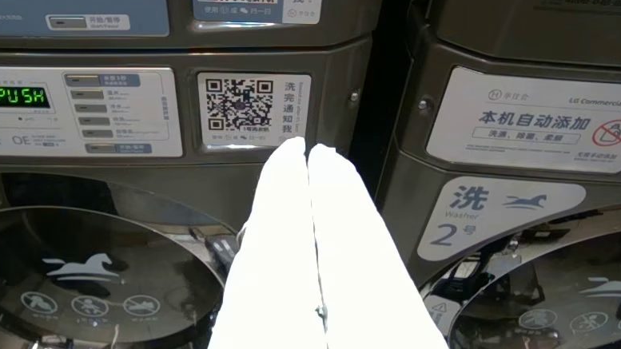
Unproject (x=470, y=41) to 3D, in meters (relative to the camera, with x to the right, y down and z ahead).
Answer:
(0.131, -0.111, 0.460)

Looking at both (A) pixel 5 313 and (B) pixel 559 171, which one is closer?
(B) pixel 559 171

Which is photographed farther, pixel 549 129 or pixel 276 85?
pixel 549 129

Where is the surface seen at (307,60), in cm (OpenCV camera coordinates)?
(-0.4, -9.8, 45.9)

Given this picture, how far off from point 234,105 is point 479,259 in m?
0.38

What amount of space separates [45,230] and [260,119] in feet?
1.08

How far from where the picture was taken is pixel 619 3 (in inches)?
16.73

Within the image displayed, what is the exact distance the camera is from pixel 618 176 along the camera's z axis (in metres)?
0.56

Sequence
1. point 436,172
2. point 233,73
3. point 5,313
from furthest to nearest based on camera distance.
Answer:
point 5,313
point 436,172
point 233,73

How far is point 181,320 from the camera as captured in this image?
78.6 cm

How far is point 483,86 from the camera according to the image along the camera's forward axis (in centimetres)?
48.5

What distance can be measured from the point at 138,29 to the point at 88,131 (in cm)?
12.4

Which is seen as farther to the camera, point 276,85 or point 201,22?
point 276,85

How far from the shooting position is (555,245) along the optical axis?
66.4 centimetres

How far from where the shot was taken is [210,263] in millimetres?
667

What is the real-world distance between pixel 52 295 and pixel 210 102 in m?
0.44

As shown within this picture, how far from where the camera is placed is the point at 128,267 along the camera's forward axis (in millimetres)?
682

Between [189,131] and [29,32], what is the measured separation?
0.529 ft

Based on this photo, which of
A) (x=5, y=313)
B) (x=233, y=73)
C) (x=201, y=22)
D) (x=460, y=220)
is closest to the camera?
(x=201, y=22)

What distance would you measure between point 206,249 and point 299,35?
1.042ft

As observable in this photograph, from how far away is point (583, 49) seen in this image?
0.46m

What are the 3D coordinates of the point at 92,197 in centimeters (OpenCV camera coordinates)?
(-24.4, 2.5, 56.5)

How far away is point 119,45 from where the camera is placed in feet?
1.37
